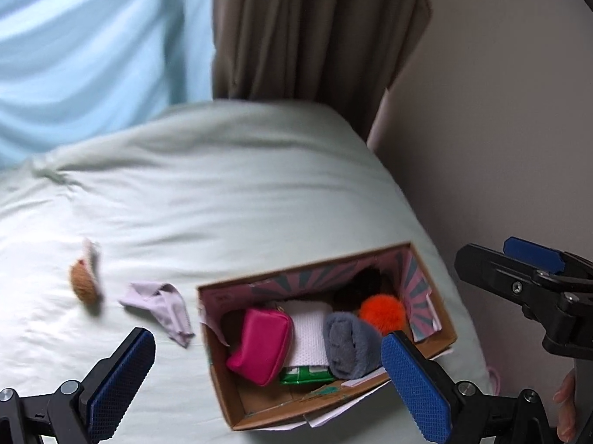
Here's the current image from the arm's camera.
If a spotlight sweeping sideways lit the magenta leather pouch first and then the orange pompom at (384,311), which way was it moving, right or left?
right
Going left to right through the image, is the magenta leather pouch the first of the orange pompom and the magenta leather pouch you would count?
yes
